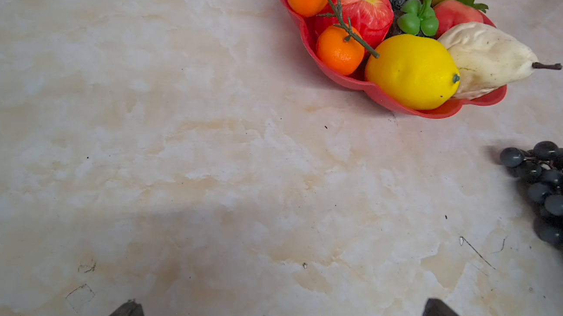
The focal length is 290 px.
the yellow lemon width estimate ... 7 cm
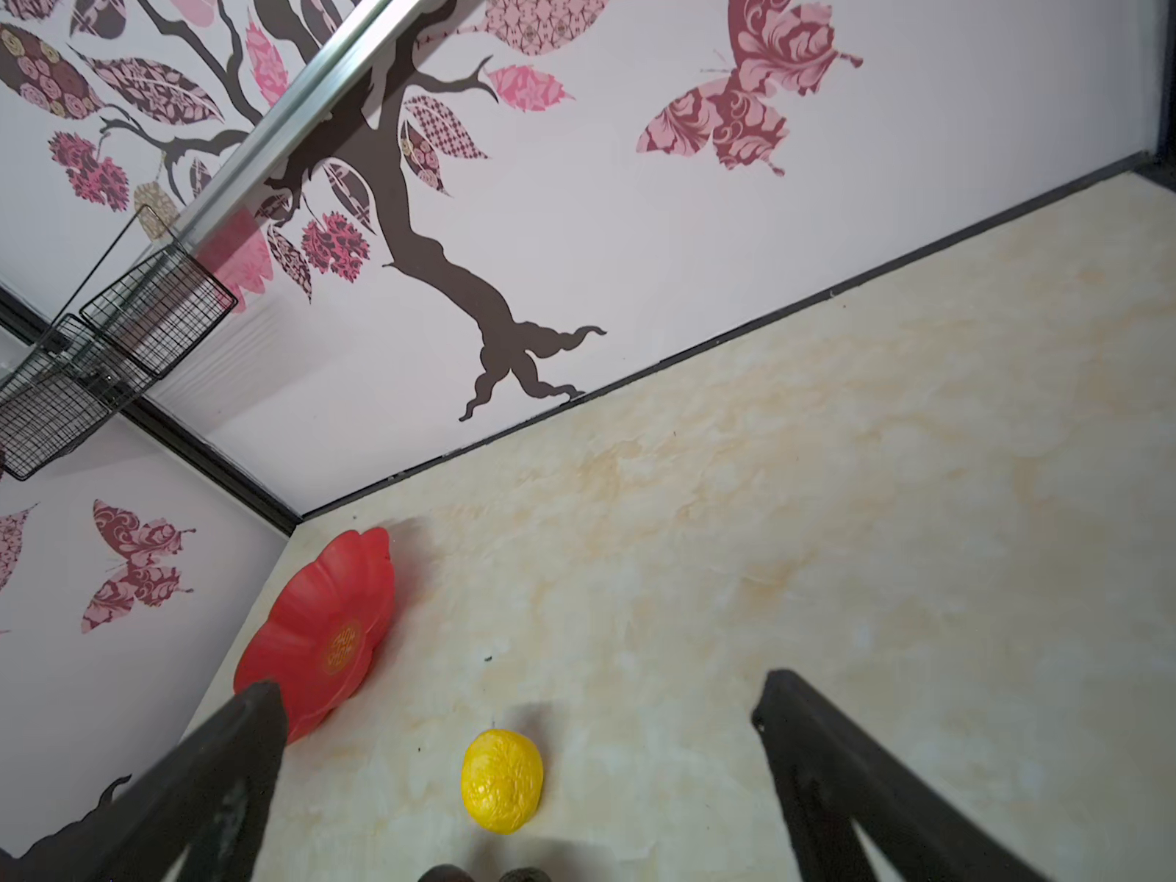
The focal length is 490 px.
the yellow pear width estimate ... 6 cm
